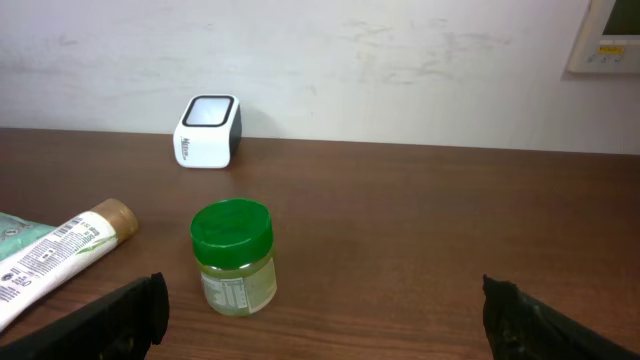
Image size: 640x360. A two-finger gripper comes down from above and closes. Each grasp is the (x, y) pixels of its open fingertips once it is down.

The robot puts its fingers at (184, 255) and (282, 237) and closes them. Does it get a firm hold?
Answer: Yes

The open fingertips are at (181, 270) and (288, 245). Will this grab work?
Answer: Yes

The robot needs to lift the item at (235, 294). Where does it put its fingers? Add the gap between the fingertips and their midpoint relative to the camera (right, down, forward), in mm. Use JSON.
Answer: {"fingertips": [[183, 258], [283, 238]], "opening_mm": 86, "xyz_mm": [-71, 60, 282]}

